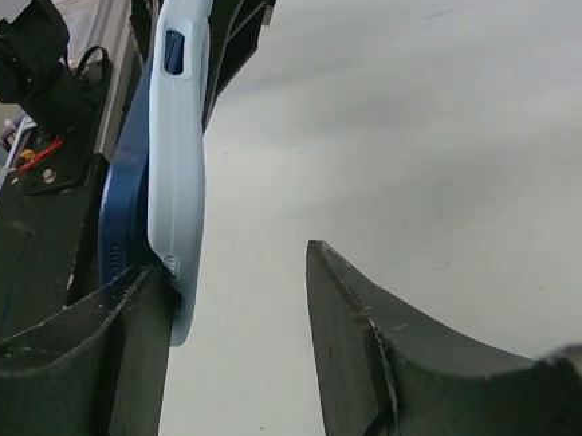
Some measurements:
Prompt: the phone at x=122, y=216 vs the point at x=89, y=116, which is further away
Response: The point at x=89, y=116.

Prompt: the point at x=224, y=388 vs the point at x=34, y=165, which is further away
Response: The point at x=34, y=165.

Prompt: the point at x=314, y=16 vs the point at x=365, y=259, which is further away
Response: The point at x=314, y=16.

